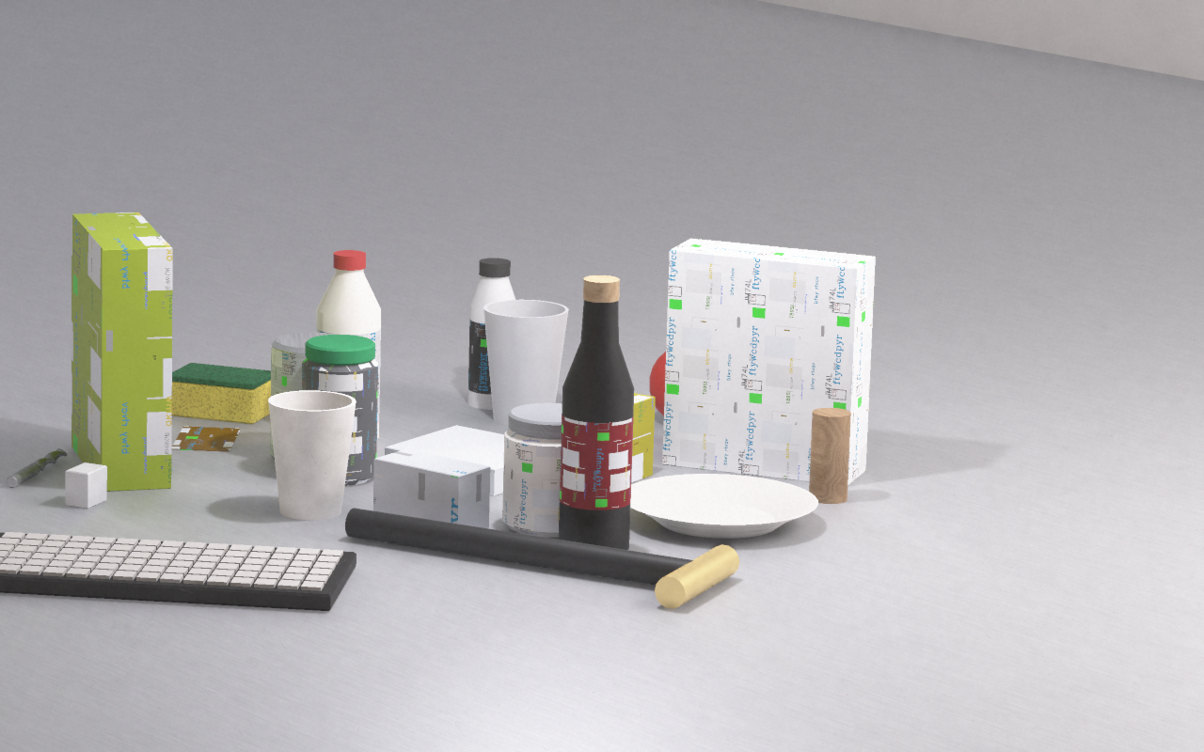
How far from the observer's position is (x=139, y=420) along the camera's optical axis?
360.4 cm

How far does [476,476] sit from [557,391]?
0.534m

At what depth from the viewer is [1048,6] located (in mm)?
6266

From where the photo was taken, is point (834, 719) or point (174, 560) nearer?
point (834, 719)

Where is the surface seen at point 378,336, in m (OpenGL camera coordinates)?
(-0.206, 0.037, -3.797)

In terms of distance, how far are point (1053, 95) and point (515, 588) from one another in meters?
2.693

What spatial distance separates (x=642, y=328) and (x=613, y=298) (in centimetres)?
89.2

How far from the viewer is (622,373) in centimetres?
343.4

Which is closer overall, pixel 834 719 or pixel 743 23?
pixel 834 719

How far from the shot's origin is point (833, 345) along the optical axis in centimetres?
367.9

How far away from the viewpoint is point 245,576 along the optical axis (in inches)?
130.02

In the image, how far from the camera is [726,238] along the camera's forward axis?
15.740 ft

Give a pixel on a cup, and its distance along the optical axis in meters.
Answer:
(311,451), 3.517 meters

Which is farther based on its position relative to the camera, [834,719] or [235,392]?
[235,392]

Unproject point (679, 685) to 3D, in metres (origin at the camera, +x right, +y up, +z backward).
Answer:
(0.059, -0.234, -3.110)

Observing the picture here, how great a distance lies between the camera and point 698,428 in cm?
373.9

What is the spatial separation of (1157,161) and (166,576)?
94.01 inches

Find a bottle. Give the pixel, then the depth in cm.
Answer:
(597, 427), 342.8 cm

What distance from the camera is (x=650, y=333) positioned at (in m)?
4.293
